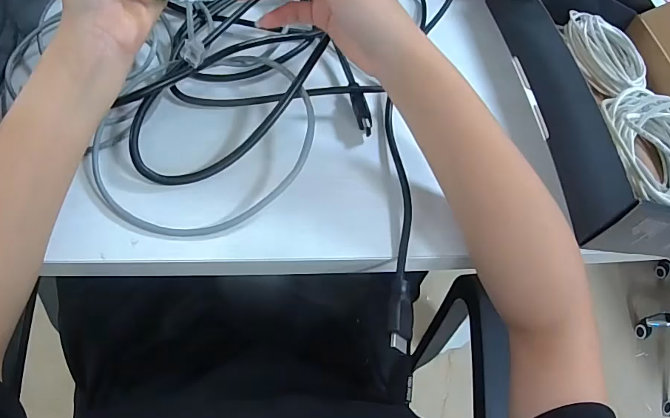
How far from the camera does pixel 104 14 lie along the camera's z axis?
0.710ft

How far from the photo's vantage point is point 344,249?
0.30 meters

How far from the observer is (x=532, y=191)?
0.887 feet

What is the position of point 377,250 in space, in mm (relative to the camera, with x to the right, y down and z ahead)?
(29, 27, 304)

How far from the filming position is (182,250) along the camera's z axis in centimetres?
26.9

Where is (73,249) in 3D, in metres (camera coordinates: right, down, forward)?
(-0.162, 0.023, 0.248)

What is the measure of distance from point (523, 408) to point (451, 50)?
1.114ft

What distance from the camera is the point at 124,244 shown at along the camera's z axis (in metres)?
0.26

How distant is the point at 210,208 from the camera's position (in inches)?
11.32

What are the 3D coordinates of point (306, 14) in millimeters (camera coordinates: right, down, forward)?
(-16, -139, 303)

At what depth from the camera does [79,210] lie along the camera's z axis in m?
0.26

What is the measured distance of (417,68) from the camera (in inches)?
10.55

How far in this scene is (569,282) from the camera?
0.27 meters
